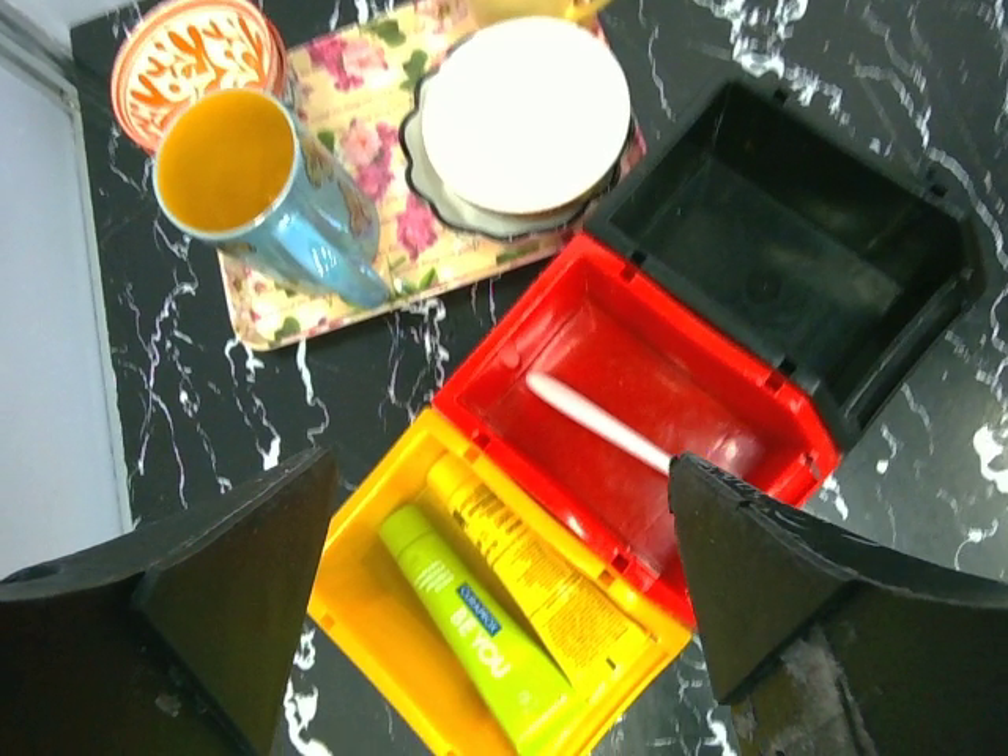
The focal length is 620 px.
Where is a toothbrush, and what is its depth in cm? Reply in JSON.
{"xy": [558, 394], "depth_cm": 36.8}
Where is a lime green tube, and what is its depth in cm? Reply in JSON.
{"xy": [520, 684], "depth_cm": 32.0}
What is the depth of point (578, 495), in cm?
37.2
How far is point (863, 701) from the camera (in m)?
0.069
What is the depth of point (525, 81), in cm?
34.0
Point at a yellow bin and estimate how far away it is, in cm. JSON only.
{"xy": [366, 605], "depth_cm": 33.8}
